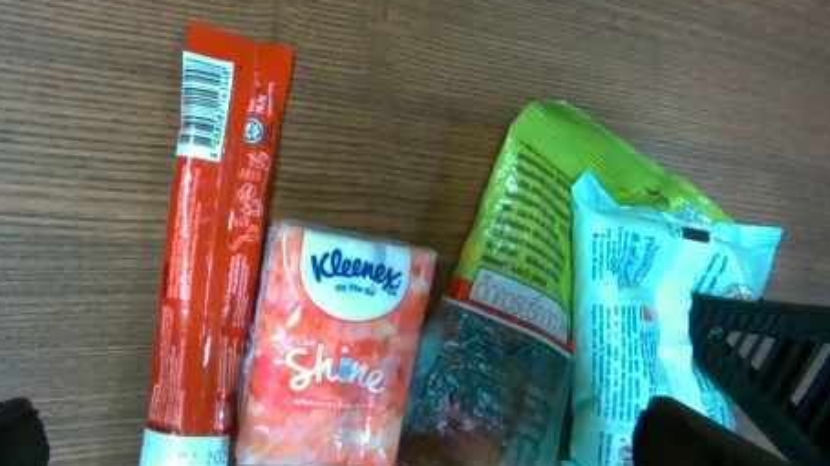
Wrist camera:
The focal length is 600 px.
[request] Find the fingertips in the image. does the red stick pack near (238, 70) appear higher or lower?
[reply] higher
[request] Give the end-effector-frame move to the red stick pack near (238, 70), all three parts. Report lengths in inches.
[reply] left 1.3, then up 1.3, then forward 4.7
